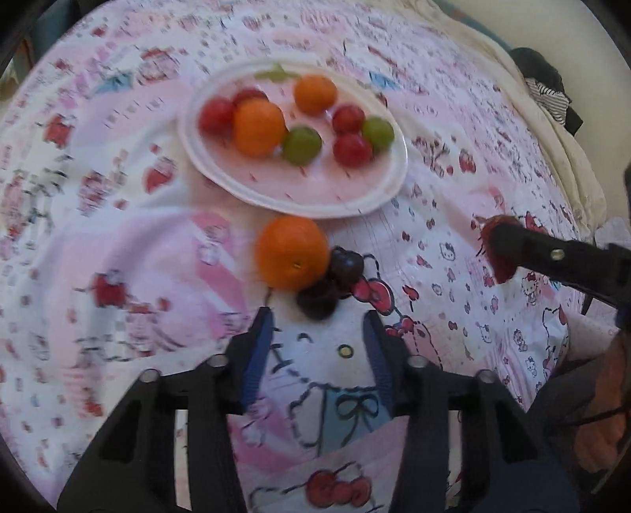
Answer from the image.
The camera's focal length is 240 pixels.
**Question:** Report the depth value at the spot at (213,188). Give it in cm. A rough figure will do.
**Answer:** Around 15 cm.

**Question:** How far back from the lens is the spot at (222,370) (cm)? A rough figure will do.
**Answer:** Around 7 cm.

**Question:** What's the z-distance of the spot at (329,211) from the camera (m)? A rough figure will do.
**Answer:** Around 0.15 m.

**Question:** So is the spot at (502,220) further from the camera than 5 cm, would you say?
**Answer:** Yes.

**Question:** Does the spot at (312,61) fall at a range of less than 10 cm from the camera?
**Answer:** No.

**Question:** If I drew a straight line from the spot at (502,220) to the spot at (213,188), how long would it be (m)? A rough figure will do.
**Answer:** Around 0.18 m.

